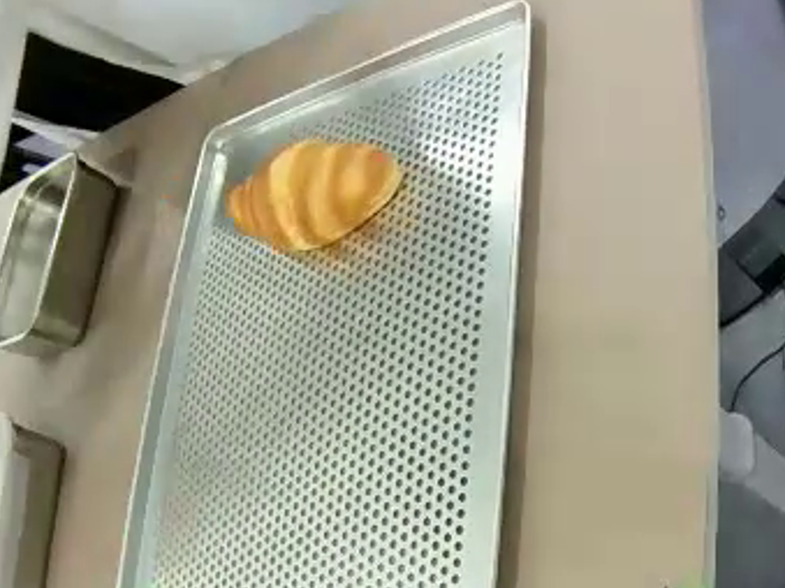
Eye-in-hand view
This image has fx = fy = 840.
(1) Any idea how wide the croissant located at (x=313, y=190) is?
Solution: The physical width of the croissant located at (x=313, y=190) comes out to 6.8 cm.
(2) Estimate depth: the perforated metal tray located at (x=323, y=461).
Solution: From where the picture was taken, the perforated metal tray located at (x=323, y=461) is about 47.9 cm away.
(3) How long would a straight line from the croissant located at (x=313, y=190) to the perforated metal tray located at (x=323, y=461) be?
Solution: The croissant located at (x=313, y=190) and the perforated metal tray located at (x=323, y=461) are 16.2 cm apart.
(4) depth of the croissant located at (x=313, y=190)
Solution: The croissant located at (x=313, y=190) lies at roughly 49.6 cm from the camera.
